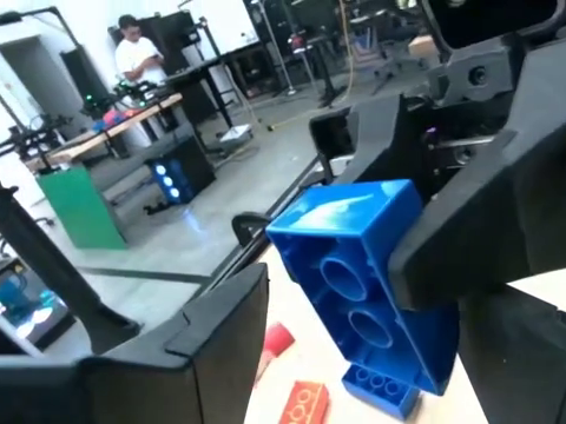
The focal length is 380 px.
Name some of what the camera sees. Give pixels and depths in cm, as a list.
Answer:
- brick [351,283]: 9.0 cm

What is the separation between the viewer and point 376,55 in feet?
16.465

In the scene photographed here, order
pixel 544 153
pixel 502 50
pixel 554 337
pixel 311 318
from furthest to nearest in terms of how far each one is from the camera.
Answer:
pixel 311 318, pixel 502 50, pixel 544 153, pixel 554 337

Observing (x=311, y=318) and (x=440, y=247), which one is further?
(x=311, y=318)

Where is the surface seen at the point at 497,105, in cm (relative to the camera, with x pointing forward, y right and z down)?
(13.1, 7.7, -3.8)

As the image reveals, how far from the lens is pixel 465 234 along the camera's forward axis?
7.6cm

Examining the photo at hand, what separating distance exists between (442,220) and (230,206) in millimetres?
3317

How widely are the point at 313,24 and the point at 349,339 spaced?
201.50 inches

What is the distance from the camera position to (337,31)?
15.226ft

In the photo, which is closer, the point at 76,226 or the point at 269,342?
the point at 269,342

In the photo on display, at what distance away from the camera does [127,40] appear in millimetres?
4065

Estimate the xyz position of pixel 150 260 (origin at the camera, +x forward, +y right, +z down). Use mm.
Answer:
(3040, -1012, 379)

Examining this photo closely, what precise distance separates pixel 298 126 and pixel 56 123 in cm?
252.6

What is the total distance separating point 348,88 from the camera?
5.148 m

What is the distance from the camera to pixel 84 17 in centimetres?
437.2

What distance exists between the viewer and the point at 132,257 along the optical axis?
3241mm

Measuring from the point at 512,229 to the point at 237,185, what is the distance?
3724 millimetres

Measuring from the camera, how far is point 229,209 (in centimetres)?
331.7
